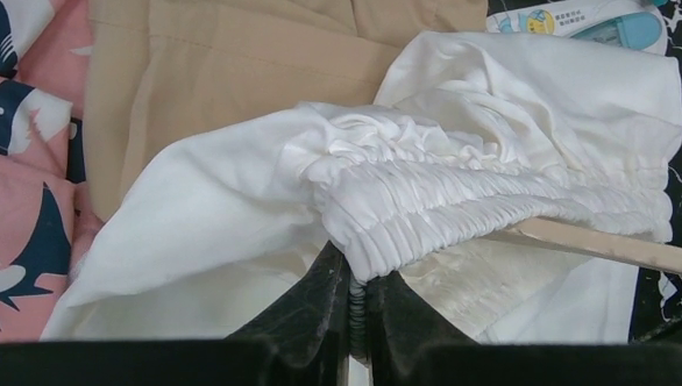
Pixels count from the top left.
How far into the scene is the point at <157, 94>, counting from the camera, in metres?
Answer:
0.274 metres
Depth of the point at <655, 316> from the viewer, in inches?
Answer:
15.1 inches
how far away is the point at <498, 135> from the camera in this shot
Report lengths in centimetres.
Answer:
21.9 centimetres
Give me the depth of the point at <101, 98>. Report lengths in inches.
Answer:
11.4 inches
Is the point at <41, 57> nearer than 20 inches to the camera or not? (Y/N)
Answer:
Y
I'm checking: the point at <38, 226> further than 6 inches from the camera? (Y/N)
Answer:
Y
